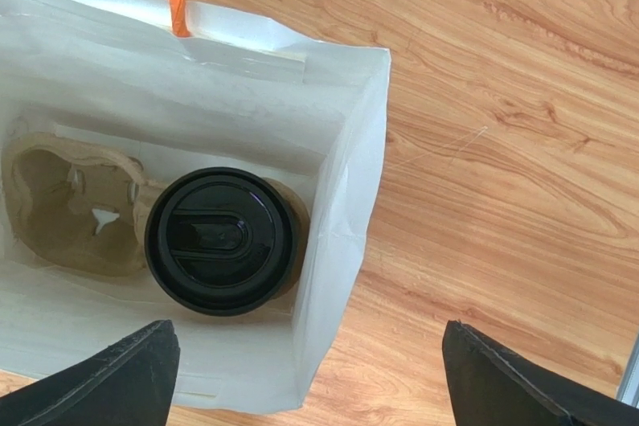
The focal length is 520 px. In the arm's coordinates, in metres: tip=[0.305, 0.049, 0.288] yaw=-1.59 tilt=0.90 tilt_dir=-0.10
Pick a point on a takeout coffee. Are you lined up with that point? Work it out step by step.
Takeout coffee: pixel (221, 239)
Going straight down, the gripper lands at: (305, 328)
Error right in the picture ~ -0.038 m
Error up in the picture ~ 0.039 m
Picture right, in the arm's axes = (cos(yaw), sin(yaw)) = (cos(-1.59), sin(-1.59)) = (-0.019, -1.000)
Picture up, in the arm's axes = (-sin(yaw), cos(yaw)) = (1.000, -0.019)
Move = error right * picture right + error up * picture up = -0.038 * (-0.019, -1.000) + 0.039 * (1.000, -0.019) = (0.040, 0.037) m
Goal = tip + move = (0.305, 0.049) + (0.040, 0.037) = (0.345, 0.086) m
Distance to move = sqrt(0.040**2 + 0.037**2) = 0.054 m
Lined up (within 0.02 m)? 0.054 >= 0.02, so no
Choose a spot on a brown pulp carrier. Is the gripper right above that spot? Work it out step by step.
Brown pulp carrier: pixel (64, 198)
Going straight down, the gripper lands at: (305, 328)
Error right in the picture ~ -0.165 m
Error up in the picture ~ 0.081 m
Picture right, in the arm's axes = (cos(yaw), sin(yaw)) = (cos(-1.59), sin(-1.59)) = (-0.019, -1.000)
Picture up, in the arm's axes = (-sin(yaw), cos(yaw)) = (1.000, -0.019)
Move = error right * picture right + error up * picture up = -0.165 * (-0.019, -1.000) + 0.081 * (1.000, -0.019) = (0.084, 0.163) m
Goal = tip + move = (0.305, 0.049) + (0.084, 0.163) = (0.389, 0.212) m
Distance to move = sqrt(0.084**2 + 0.163**2) = 0.183 m
Lined up (within 0.02 m)? 0.183 >= 0.02, so no
